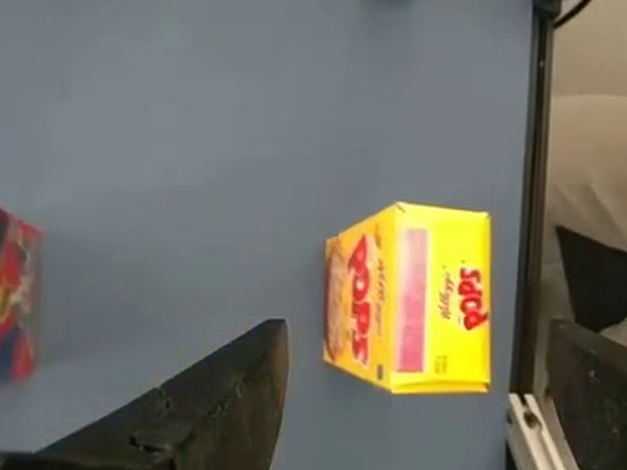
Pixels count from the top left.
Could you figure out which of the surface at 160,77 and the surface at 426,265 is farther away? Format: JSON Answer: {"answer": "surface at 160,77"}
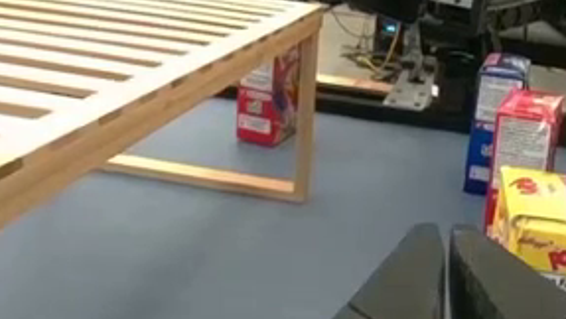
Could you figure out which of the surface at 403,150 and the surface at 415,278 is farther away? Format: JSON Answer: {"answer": "surface at 403,150"}
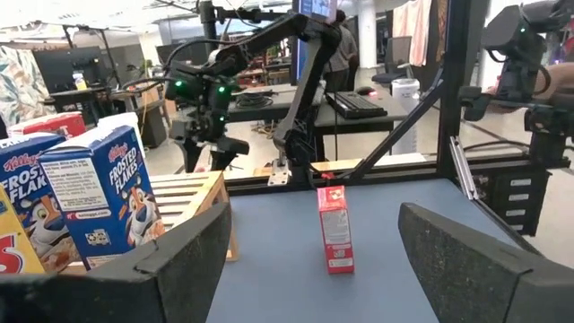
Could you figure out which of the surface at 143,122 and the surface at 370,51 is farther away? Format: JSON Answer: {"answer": "surface at 370,51"}
